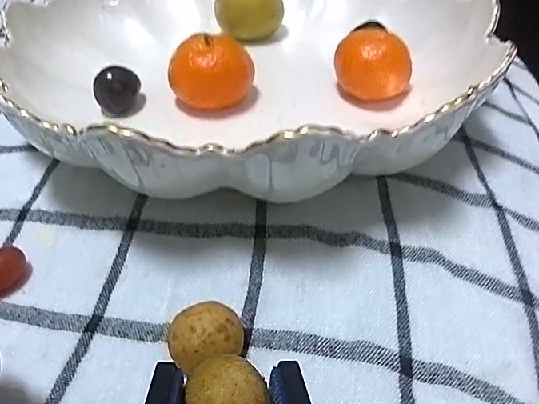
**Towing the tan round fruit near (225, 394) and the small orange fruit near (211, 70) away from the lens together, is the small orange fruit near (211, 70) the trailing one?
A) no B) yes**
A

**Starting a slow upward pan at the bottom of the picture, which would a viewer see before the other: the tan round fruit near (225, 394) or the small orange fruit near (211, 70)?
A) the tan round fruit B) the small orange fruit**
A

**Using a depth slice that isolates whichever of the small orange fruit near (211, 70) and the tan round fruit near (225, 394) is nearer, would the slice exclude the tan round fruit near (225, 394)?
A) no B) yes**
A

